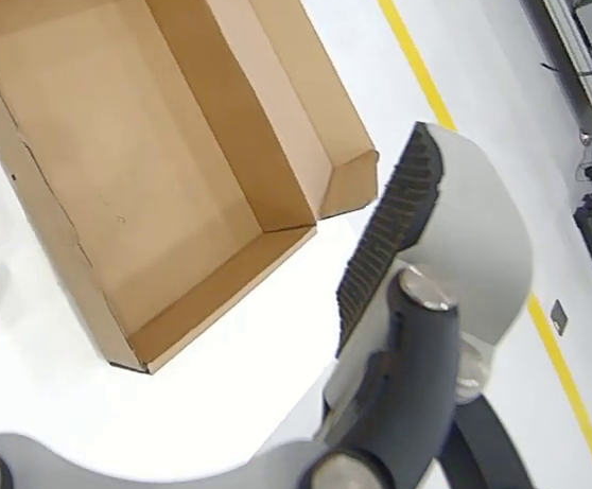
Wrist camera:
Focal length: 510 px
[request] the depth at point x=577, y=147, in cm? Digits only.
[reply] 299.9
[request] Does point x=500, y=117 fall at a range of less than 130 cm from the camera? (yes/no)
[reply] no
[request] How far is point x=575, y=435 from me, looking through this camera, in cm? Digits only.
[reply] 262.6
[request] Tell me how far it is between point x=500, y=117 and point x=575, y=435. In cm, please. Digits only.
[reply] 140.9
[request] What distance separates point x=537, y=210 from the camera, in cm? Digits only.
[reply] 261.3
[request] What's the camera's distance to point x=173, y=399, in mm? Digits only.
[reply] 450
